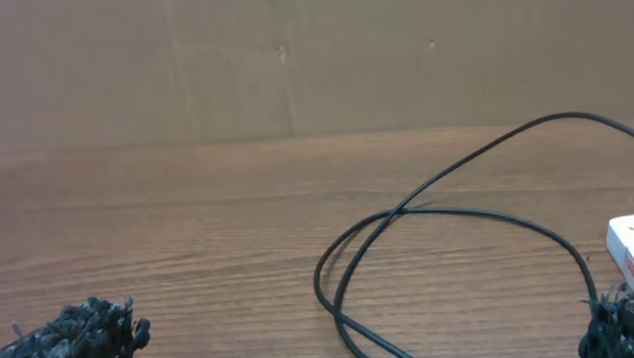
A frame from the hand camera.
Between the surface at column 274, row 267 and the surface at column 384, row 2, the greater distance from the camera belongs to the surface at column 384, row 2.
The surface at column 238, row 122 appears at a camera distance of sixty-six centimetres.
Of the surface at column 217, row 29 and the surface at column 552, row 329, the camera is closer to the surface at column 552, row 329.
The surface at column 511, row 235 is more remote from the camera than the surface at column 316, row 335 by six centimetres.
